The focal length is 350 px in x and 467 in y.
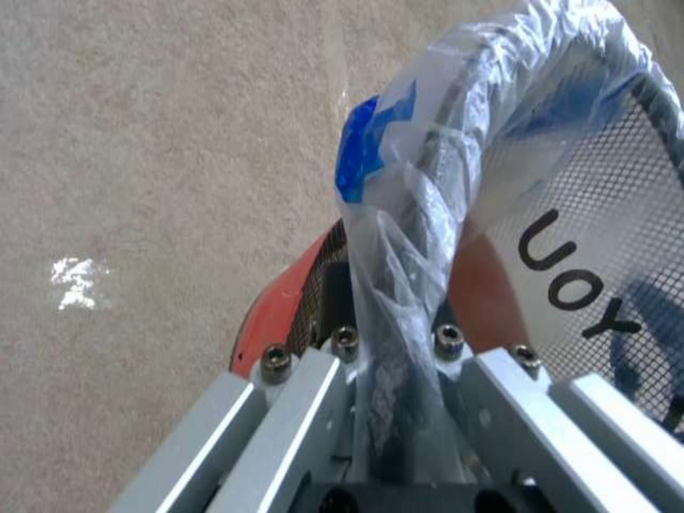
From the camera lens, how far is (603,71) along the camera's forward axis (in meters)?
0.123

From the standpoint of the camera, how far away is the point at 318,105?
56.6 centimetres

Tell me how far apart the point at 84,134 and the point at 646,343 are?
1.714 feet

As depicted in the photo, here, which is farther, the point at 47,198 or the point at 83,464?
the point at 47,198

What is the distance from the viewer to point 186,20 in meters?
0.494

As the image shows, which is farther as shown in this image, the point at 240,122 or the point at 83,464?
the point at 240,122

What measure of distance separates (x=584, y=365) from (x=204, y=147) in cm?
44.2

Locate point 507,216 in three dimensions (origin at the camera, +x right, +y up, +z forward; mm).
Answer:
(89, 15, 186)

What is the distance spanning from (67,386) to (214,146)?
0.262 m

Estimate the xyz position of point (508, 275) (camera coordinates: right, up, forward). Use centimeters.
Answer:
(9.7, -0.9, 20.2)

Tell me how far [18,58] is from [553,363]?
562 mm

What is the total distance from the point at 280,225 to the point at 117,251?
19.4cm

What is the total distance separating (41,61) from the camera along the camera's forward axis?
1.300 ft

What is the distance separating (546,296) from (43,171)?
479 millimetres

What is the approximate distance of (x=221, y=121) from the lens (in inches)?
18.91

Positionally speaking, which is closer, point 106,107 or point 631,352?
point 631,352

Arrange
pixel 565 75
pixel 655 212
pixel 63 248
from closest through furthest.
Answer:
pixel 565 75 → pixel 655 212 → pixel 63 248

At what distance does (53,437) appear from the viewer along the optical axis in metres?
0.324

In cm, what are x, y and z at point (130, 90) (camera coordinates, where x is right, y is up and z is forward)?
(-26.5, 15.4, 43.4)

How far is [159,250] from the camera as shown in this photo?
0.404 meters

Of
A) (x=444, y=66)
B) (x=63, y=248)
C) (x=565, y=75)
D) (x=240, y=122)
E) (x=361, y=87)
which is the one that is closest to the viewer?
(x=444, y=66)

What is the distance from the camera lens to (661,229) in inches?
6.12

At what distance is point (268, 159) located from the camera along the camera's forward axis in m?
0.500
